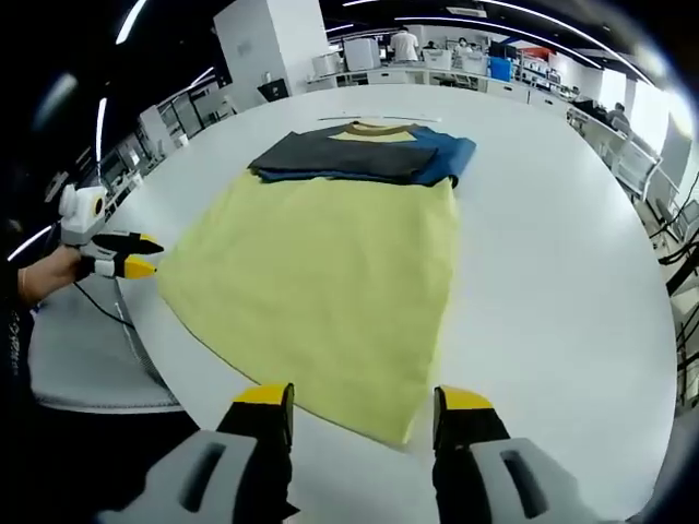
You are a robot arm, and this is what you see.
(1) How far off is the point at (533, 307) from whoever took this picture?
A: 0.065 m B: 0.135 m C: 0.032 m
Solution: B
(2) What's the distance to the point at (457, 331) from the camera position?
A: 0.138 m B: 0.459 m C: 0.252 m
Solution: A
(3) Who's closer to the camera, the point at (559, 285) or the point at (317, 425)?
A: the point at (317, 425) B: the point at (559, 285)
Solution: A
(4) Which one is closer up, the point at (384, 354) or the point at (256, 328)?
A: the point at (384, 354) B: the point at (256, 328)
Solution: A
